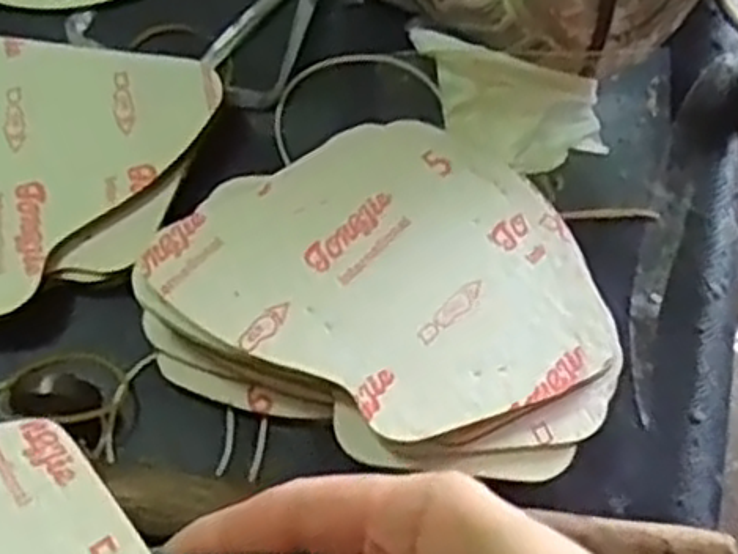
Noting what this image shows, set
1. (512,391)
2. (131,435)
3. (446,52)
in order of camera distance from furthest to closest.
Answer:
(446,52)
(131,435)
(512,391)

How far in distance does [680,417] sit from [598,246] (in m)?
0.075

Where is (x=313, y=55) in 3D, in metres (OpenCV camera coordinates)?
(-0.023, -0.093, 0.436)

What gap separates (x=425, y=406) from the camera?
33.5 centimetres

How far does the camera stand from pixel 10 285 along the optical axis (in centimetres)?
37.6

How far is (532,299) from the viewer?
35.2 centimetres

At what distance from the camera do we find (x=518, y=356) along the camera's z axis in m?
0.344

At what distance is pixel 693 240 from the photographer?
1.337 feet

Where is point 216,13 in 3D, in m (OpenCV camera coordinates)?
(-0.065, -0.113, 0.445)

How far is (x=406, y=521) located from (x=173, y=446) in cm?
14.3

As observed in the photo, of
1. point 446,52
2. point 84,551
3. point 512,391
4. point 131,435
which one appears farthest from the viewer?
point 446,52

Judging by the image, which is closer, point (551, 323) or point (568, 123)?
point (551, 323)

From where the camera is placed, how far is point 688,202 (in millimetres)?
415

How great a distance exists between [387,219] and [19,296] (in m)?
0.135

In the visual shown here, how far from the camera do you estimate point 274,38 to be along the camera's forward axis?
1.439 ft

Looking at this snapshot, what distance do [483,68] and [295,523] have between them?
21.1cm

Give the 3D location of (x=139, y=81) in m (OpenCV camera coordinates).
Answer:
(-0.092, -0.078, 0.416)

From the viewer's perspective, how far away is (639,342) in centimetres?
38.9

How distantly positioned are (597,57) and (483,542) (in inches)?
8.43

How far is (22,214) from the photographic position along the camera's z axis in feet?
1.270

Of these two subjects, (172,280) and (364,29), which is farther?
(364,29)

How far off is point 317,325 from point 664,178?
162 millimetres
